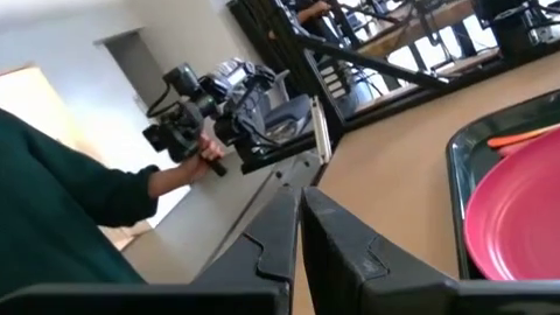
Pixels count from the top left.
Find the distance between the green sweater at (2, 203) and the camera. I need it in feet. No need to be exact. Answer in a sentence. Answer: The depth is 2 ft.
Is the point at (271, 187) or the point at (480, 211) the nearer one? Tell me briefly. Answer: the point at (480, 211)
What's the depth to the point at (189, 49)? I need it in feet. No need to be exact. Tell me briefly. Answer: Roughly 15 ft.
